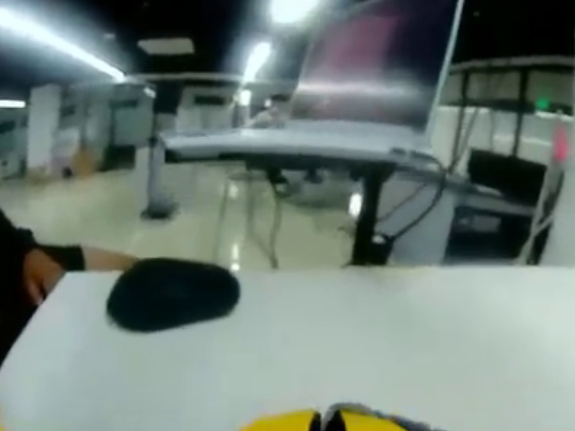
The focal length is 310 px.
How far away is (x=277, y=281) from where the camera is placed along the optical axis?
267 mm

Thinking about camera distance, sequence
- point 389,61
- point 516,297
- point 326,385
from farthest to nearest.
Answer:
point 389,61 → point 516,297 → point 326,385

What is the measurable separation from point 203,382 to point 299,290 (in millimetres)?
129

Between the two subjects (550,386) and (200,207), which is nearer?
(550,386)

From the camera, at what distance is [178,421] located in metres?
0.114

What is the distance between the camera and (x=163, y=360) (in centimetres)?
15.4

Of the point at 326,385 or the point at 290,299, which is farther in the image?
the point at 290,299

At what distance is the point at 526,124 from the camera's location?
2565 mm

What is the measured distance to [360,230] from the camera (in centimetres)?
51.8

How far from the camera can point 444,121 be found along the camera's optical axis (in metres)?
3.770

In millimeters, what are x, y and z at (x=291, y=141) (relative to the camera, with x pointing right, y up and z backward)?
(3, 58, -238)

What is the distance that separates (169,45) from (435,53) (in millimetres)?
4564

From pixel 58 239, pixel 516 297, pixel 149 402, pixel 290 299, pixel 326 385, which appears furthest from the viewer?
pixel 58 239

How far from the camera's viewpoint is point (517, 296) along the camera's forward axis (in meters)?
0.279

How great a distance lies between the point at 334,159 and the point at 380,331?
14.5 centimetres

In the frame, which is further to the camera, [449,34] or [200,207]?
[200,207]

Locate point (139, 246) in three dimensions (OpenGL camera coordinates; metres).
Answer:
(-1.220, -0.210, -2.316)

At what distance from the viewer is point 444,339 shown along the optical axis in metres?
0.193

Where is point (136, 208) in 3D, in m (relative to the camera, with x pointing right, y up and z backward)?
(-1.653, 0.130, -3.097)

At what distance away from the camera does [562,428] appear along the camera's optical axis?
93mm

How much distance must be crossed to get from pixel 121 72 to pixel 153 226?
275.7 cm

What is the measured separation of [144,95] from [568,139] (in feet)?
15.434

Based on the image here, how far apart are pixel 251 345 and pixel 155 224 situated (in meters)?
2.879
